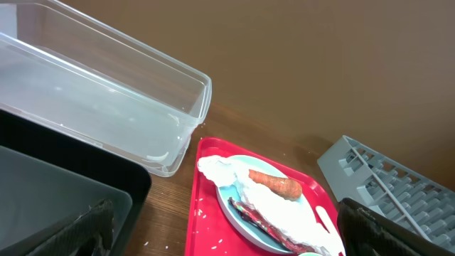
**Question:** What's the remaining forward stroke to the carrot? A rough figure will do. Reply in plain English.
**Answer:** 242 mm forward.

**Question:** Which way is the carrot from the gripper, left or right? Reply in plain English.
**Answer:** Right, I think.

